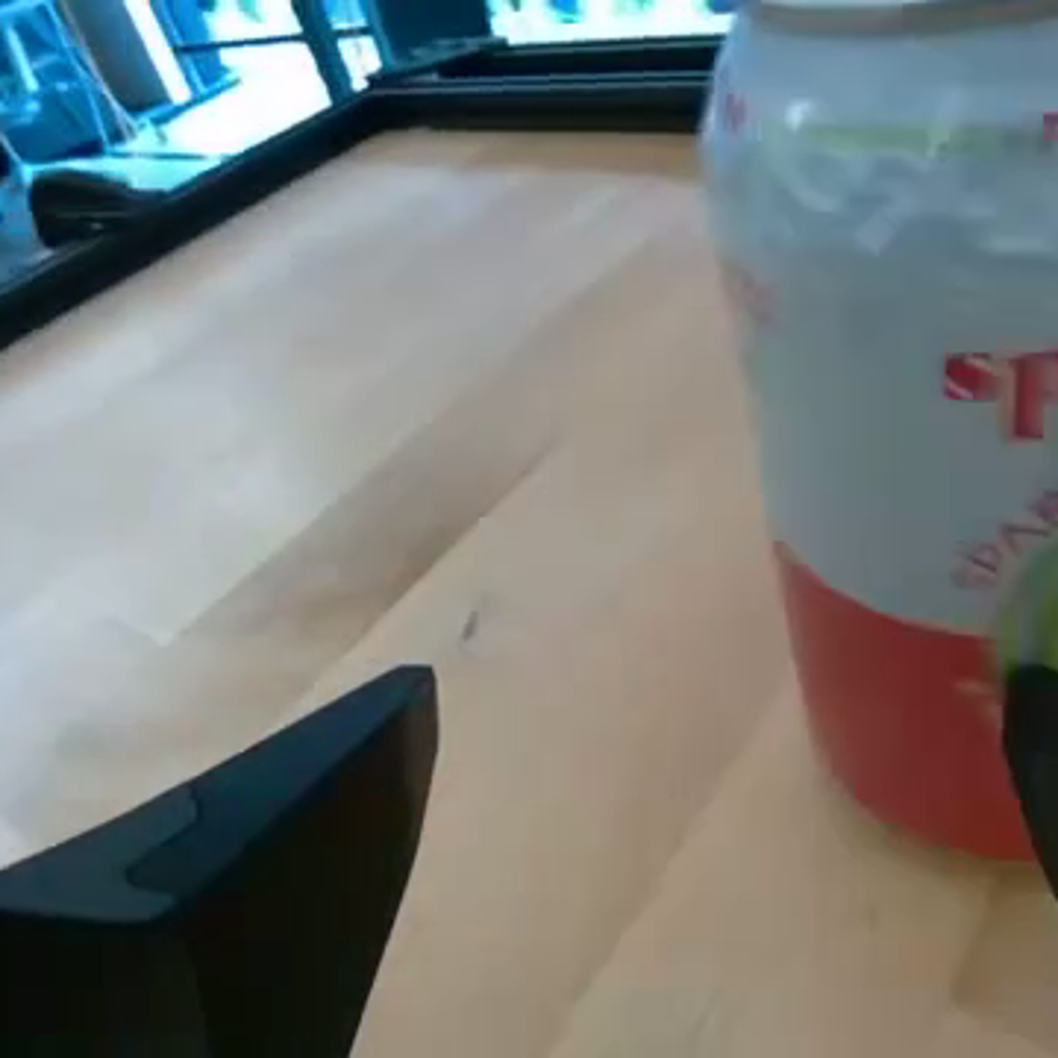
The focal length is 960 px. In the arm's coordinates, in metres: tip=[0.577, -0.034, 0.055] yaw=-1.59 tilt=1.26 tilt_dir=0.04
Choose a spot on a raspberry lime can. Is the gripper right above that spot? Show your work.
Raspberry lime can: at (1041, 189)
Going straight down, the gripper lands at: (759, 954)
Error right in the image ~ 0.034 m
Error up in the image ~ 0.004 m
Image right, in the arm's axes = (cos(yaw), sin(yaw)) = (cos(-1.59), sin(-1.59)) = (-0.019, -1.000)
Image up, in the arm's axes = (-sin(yaw), cos(yaw)) = (1.000, -0.019)
Move = error right * image right + error up * image up = 0.034 * (-0.019, -1.000) + 0.004 * (1.000, -0.019) = (0.003, -0.034) m
Target = tip + move = (0.577, -0.034) + (0.003, -0.034) = (0.580, -0.068) m
Length of the move = sqrt(0.003**2 + (-0.034)**2) = 0.034 m
Lined up (within 0.02 m)? 0.034 >= 0.02, so no
